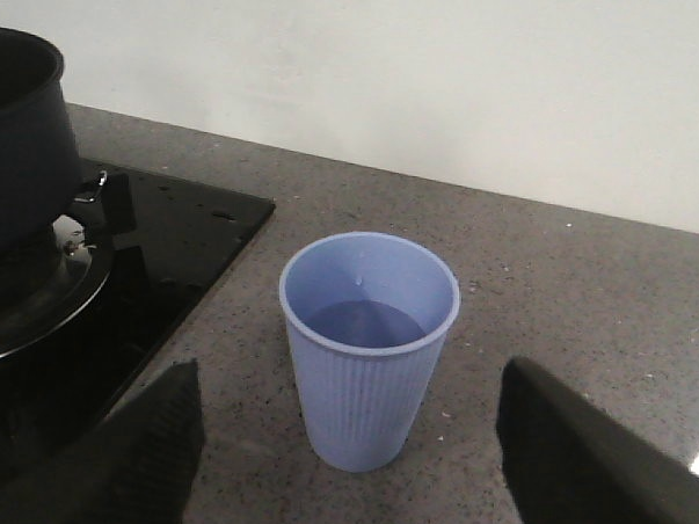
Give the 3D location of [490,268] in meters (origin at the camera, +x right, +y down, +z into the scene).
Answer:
(0.111, 0.005, 0.445)

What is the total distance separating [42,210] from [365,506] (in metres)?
0.251

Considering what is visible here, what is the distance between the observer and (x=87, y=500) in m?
0.070

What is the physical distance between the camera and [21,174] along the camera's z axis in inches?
12.63

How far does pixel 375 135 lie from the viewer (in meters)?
0.535

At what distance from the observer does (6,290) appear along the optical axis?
1.181 ft

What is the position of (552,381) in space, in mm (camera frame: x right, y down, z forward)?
(36, 21, 102)

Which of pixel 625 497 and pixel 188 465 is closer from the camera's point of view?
pixel 625 497

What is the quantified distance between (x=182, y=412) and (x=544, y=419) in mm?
63

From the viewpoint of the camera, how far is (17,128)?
30.8 centimetres

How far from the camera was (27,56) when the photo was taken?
357 mm

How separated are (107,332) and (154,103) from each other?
12.17 inches

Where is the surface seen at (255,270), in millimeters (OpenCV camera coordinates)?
(-71, 6, 429)

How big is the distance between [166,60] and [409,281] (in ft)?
1.297

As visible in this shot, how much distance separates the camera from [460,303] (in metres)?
0.414

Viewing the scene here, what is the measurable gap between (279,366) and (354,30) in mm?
294

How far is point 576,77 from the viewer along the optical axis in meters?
0.450

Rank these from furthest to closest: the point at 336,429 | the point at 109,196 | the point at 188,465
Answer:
1. the point at 109,196
2. the point at 336,429
3. the point at 188,465

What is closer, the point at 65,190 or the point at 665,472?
the point at 665,472

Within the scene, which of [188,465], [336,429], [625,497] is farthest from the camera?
[336,429]

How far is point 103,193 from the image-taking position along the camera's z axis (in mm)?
404

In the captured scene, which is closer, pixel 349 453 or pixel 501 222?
pixel 349 453

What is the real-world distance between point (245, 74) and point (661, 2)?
350mm
